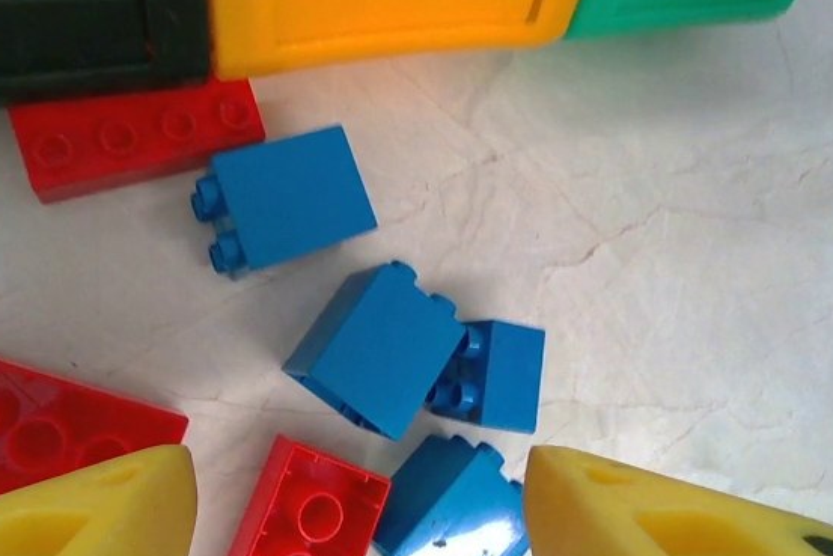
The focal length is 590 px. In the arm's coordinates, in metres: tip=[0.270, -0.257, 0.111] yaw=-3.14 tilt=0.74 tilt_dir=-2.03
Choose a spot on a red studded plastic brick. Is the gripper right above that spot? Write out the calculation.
Red studded plastic brick: at (306, 531)
Where the gripper would land: (244, 430)
Error right in the picture ≈ 0.014 m
Error up in the picture ≈ -0.025 m
Picture right, in the arm's axes = (cos(yaw), sin(yaw)) = (cos(-3.14), sin(-3.14)) = (-1.000, -0.002)
Picture up, in the arm's axes = (-sin(yaw), cos(yaw)) = (0.002, -1.000)
Move = error right × picture right + error up × picture up = 0.014 × (-1.000, -0.002) + (-0.025) × (0.002, -1.000) = (-0.014, 0.025) m
New position = tip + move = (0.270, -0.257) + (-0.014, 0.025) = (0.256, -0.232) m
Length of the move = √((-0.014)² + 0.025²) = 0.029 m
Lined up (within 0.02 m)? 0.029 ≥ 0.02, so no
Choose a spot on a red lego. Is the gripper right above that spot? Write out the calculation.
Red lego: at (85, 146)
Where the gripper would land: (244, 430)
Error right in the picture ≈ -0.048 m
Error up in the picture ≈ 0.075 m
Picture right, in the arm's axes = (cos(yaw), sin(yaw)) = (cos(-3.14), sin(-3.14)) = (-1.000, -0.002)
Picture up, in the arm's axes = (-sin(yaw), cos(yaw)) = (0.002, -1.000)
Move = error right × picture right + error up × picture up = -0.048 × (-1.000, -0.002) + 0.075 × (0.002, -1.000) = (0.048, -0.075) m
New position = tip + move = (0.270, -0.257) + (0.048, -0.075) = (0.318, -0.332) m
Length of the move = √(0.048² + (-0.075)²) = 0.089 m
Lined up (within 0.02 m)? 0.089 ≥ 0.02, so no
